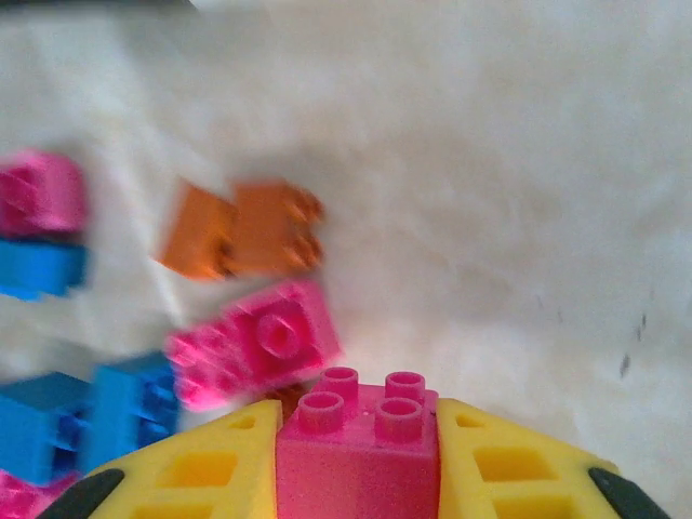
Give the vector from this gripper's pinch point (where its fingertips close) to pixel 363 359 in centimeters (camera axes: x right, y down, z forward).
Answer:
(0.6, 0.2, 7.2)

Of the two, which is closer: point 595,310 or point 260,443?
point 260,443

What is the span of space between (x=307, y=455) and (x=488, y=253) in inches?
4.11

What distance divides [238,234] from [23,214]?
11.5cm

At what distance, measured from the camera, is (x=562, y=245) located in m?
0.145

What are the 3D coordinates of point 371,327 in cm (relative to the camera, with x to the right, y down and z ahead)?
(1.0, 2.4, 16.4)

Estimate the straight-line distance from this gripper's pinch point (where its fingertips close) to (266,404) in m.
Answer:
0.019

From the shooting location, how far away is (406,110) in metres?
0.160

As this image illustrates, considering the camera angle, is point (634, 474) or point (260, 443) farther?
point (634, 474)

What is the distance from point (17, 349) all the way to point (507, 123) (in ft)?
0.835

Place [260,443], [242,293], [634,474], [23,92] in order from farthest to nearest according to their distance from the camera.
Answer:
1. [23,92]
2. [242,293]
3. [634,474]
4. [260,443]

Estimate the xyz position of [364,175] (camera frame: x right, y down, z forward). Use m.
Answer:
(0.007, -0.034, 0.165)

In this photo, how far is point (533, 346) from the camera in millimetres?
148

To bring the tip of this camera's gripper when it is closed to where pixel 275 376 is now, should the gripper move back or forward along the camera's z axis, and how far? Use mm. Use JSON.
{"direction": "forward", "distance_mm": 58}

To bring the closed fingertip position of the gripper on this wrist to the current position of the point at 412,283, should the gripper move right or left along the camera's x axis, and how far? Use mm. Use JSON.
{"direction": "right", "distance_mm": 24}

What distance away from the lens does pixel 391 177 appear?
162mm

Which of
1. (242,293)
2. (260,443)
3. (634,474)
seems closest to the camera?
(260,443)

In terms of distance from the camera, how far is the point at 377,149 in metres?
0.163

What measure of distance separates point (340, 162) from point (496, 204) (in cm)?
6.1

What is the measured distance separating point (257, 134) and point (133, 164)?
0.065 m

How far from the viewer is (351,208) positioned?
16.6 centimetres

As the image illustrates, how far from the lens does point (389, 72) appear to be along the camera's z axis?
161mm

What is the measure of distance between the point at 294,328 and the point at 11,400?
128 millimetres

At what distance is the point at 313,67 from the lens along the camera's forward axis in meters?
0.170

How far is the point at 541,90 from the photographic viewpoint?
0.480 ft

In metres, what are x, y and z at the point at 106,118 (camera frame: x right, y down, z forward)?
(-0.113, -0.069, 0.199)

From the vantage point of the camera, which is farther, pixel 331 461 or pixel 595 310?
pixel 595 310
